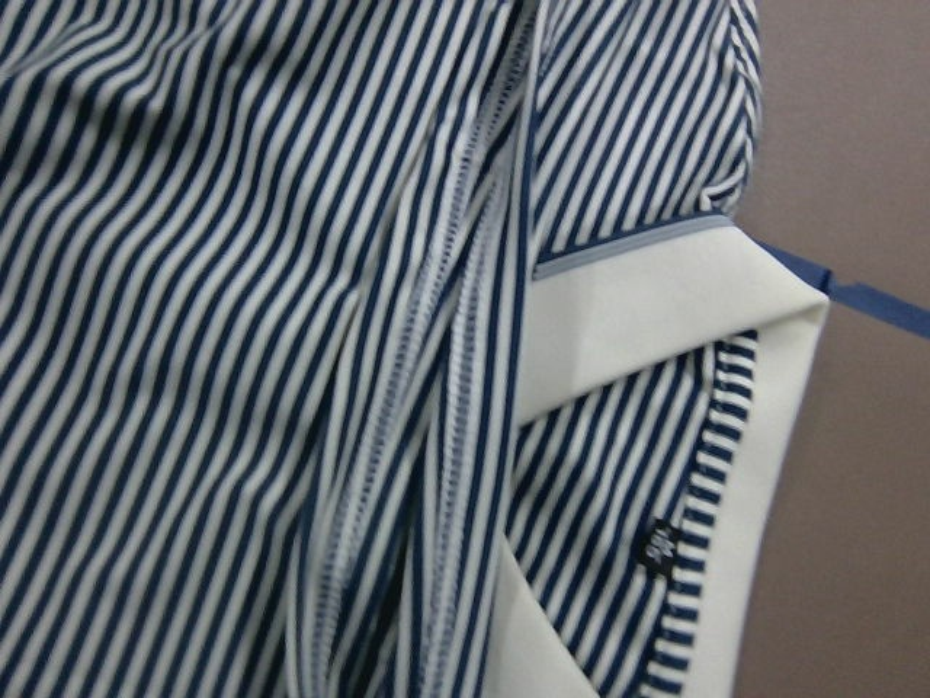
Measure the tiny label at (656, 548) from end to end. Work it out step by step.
Physical size ~ 1.5 cm
Edges: (650, 572), (665, 521)
Size in the image = sqrt((665 - 650)**2 + (572 - 521)**2) = 53 px
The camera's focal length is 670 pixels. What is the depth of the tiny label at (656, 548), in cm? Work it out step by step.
Depth = focal length * physical size / size in the image = 670 * 1.5 / 53 = 19.0 cm
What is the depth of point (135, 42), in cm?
19.1
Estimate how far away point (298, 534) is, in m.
0.17
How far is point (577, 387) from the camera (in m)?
0.20
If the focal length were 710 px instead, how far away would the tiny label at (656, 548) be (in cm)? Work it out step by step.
Depth = focal length * physical size / size in the image = 710 * 1.5 / 53 = 20.1 cm
